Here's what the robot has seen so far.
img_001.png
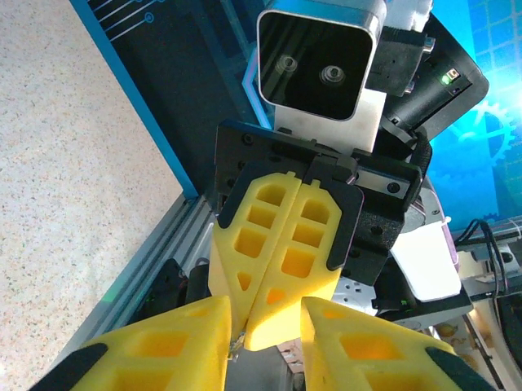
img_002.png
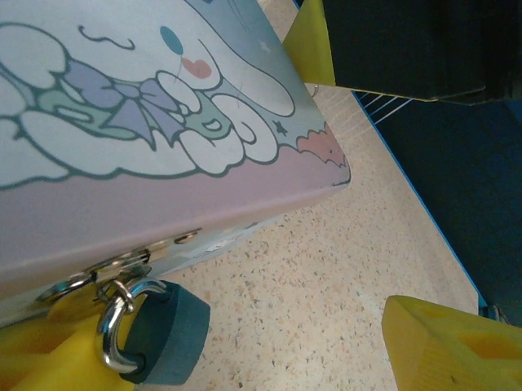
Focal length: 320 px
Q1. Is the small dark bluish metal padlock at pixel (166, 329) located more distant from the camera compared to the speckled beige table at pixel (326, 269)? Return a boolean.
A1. False

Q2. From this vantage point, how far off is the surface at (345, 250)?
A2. 24.6 cm.

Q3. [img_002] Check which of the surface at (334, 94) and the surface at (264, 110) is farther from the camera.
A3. The surface at (334, 94).

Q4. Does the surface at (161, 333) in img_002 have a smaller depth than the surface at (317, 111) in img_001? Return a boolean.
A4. True

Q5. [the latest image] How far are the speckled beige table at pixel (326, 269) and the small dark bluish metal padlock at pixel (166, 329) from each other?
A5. 15.1 cm.

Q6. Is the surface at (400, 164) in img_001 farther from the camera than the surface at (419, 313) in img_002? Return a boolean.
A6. True

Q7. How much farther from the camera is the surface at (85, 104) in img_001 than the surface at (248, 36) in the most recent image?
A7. 38.7 cm.

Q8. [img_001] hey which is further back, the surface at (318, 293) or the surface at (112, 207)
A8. The surface at (112, 207).

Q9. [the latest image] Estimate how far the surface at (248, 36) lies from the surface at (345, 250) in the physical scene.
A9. 18.2 cm.

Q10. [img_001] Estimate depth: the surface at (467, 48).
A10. 53.5 cm.

